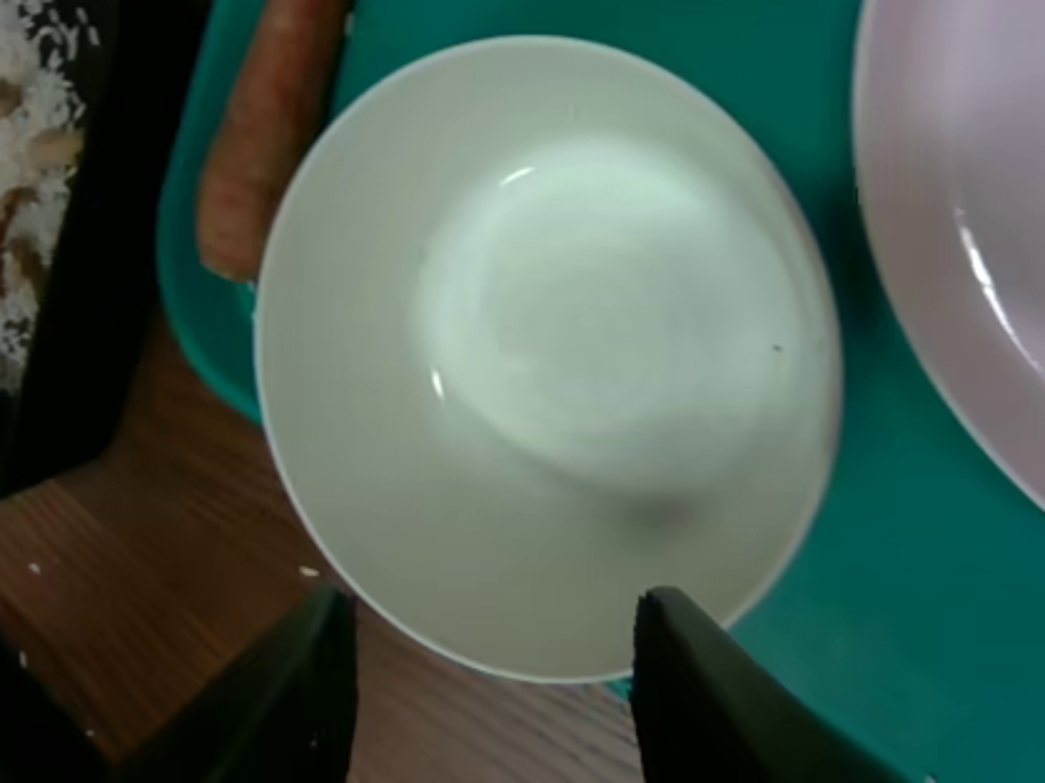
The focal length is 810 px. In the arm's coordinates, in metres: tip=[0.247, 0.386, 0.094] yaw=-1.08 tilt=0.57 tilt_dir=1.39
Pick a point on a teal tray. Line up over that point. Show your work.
Teal tray: at (1006, 669)
Spot straight below the gripper: (690, 453)
Offset right in the picture ~ 0.063 m
Offset up in the picture ~ -0.037 m
Picture right, in the arm's axes = (cos(yaw), sin(yaw)) = (cos(-1.08), sin(-1.08)) = (0.471, -0.882)
Picture up, in the arm's axes = (-sin(yaw), cos(yaw)) = (0.882, 0.471)
Move = offset right * picture right + offset up * picture up = 0.063 * (0.471, -0.882) + (-0.037) * (0.882, 0.471) = (-0.003, -0.073) m
Goal = tip + move = (0.247, 0.386) + (-0.003, -0.073) = (0.244, 0.313) m
Length of the move = sqrt((-0.003)**2 + (-0.073)**2) = 0.073 m
Lined up before the move (within 0.02 m)? 0.073 >= 0.02, so no
